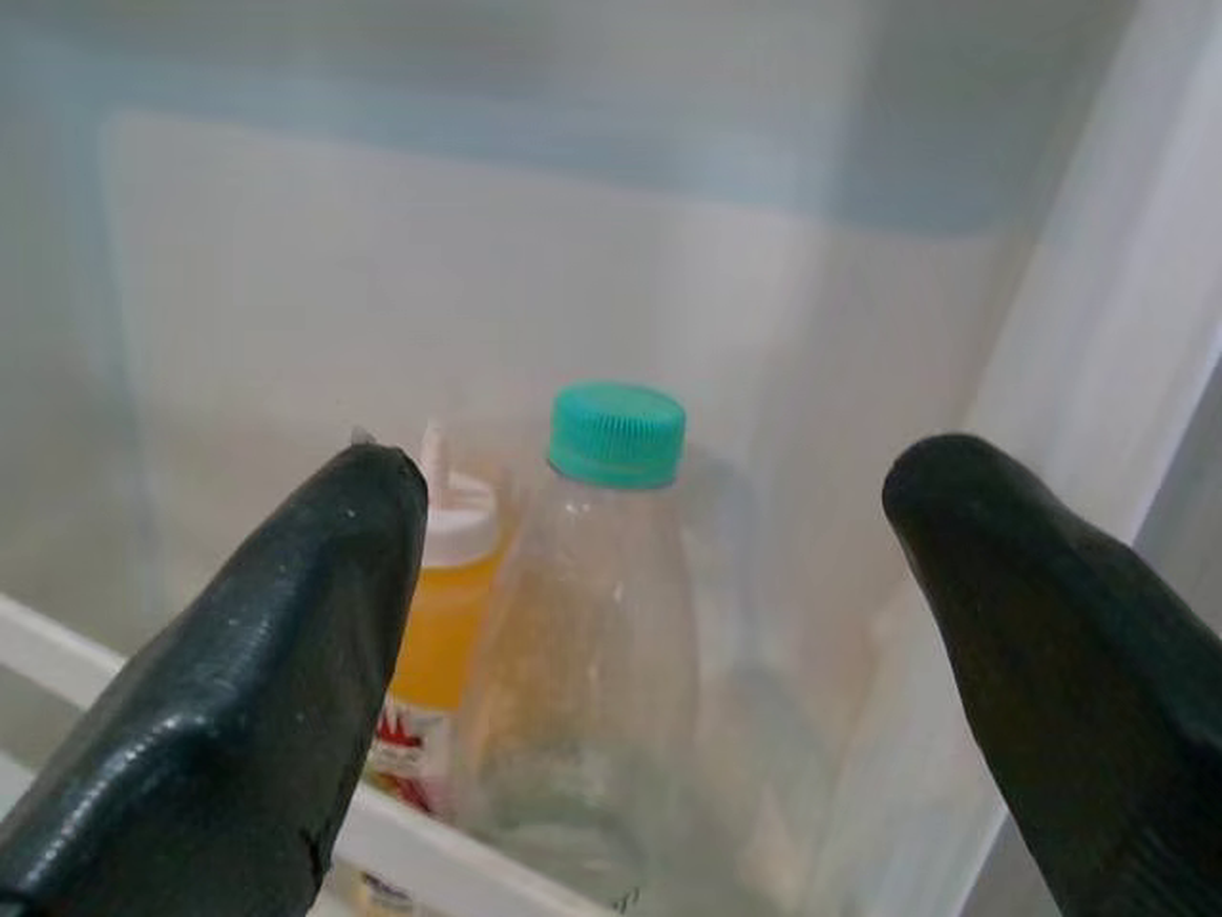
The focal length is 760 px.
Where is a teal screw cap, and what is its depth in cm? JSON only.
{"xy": [617, 434], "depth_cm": 15.6}
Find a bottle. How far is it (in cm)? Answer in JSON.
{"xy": [579, 707], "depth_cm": 18.7}
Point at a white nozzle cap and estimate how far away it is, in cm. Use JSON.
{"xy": [464, 524], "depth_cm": 18.9}
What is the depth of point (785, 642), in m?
0.209
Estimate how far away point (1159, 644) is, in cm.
6.2
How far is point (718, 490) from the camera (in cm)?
20.8
